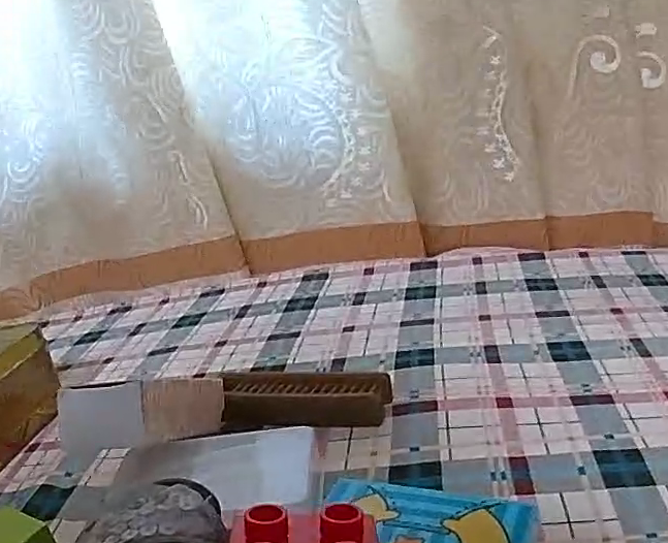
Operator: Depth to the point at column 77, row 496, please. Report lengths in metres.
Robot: Roughly 0.256 m.
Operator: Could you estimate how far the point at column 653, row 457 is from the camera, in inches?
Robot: I'd say 8.8 in.
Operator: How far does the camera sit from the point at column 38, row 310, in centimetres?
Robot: About 56.7 cm from the camera.
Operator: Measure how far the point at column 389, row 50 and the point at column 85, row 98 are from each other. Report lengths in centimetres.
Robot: About 24.5 cm apart.
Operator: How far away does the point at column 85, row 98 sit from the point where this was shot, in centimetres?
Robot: It's 49.4 cm away.
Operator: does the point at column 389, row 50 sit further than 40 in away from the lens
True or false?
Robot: False.
